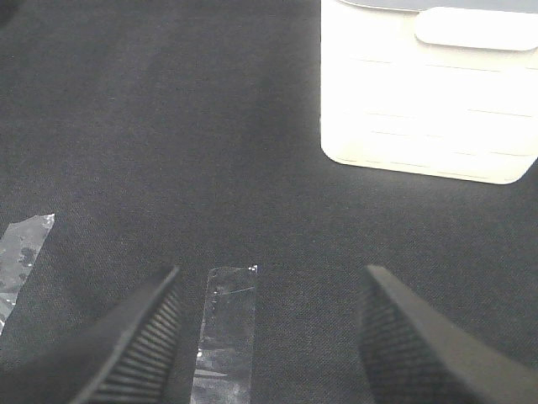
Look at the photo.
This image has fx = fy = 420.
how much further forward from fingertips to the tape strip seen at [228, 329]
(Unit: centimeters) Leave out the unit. 18.7
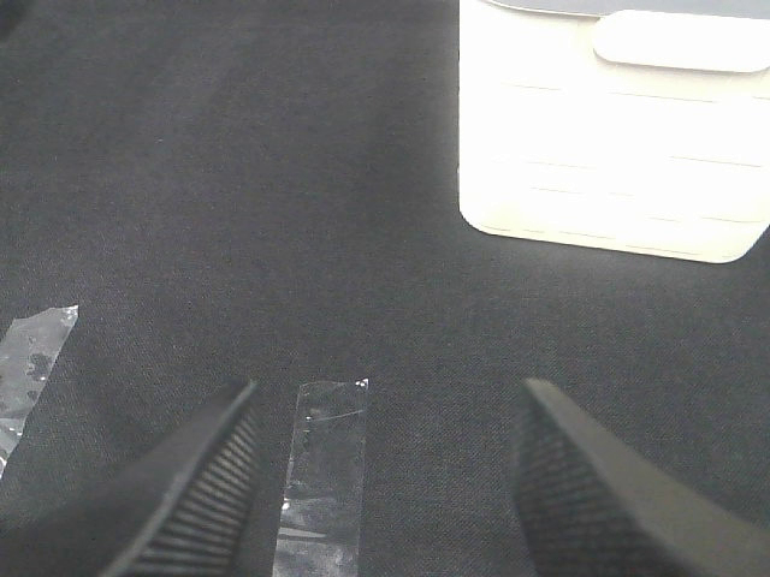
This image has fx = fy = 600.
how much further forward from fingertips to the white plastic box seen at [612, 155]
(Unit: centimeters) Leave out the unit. 27.3
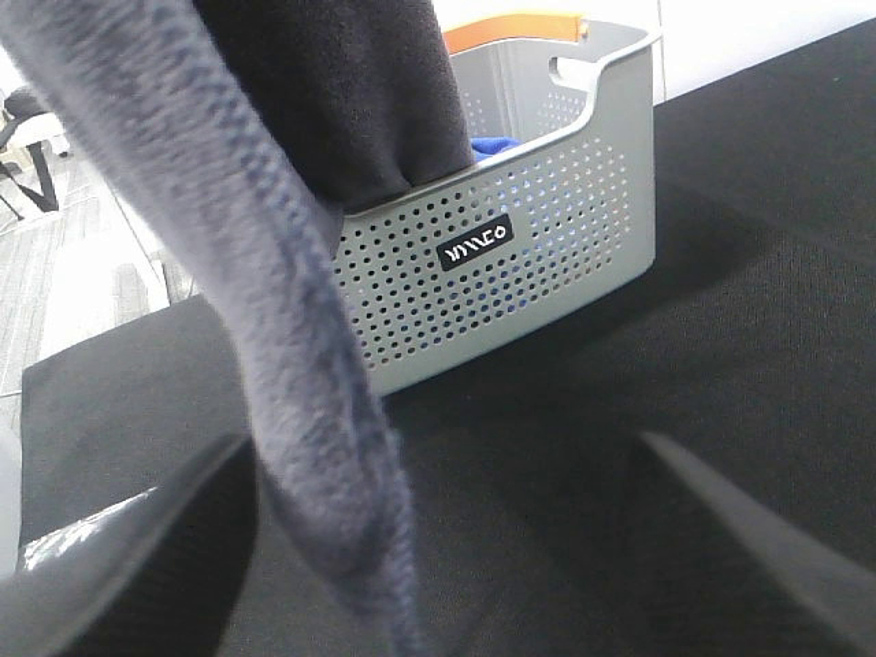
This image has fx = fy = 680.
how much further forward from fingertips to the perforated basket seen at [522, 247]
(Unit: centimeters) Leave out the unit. 36.6
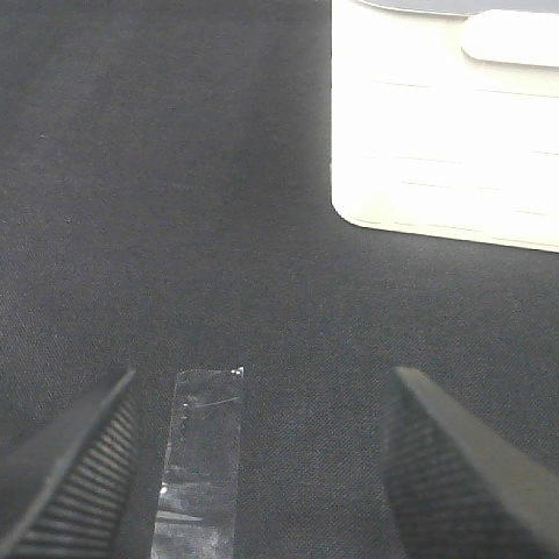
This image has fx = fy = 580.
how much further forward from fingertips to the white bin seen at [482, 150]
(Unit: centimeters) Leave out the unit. 27.3
